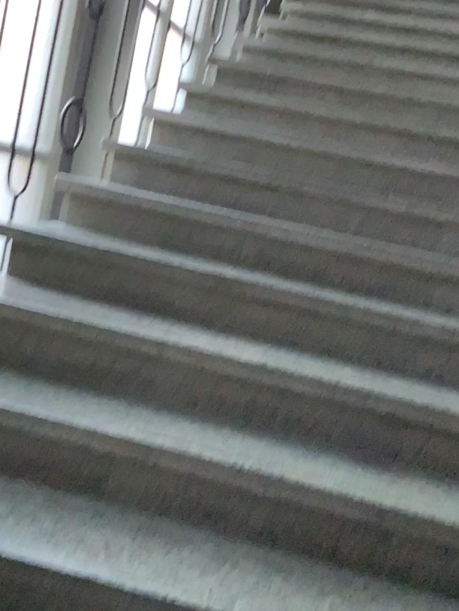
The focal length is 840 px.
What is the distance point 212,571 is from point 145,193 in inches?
59.7

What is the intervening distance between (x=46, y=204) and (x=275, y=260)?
78 cm

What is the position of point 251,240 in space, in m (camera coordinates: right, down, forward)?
(0.07, -0.21, 2.67)

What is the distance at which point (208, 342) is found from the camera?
2.13 meters

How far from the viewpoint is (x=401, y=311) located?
2.37m

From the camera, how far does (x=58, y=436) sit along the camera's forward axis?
179cm

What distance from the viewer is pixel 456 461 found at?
1958 millimetres

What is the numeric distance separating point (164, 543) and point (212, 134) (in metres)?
2.07

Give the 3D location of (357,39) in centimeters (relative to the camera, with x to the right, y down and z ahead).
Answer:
(67, -138, 430)

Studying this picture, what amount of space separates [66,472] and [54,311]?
0.49m

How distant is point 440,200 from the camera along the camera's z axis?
2.95 metres

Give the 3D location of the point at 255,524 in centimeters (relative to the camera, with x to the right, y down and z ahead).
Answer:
(5, 46, 176)

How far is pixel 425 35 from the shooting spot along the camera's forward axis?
4331mm

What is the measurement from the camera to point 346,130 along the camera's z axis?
3416 millimetres

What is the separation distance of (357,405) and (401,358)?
323 millimetres

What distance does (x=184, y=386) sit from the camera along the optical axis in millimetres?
2074

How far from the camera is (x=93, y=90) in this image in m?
3.06
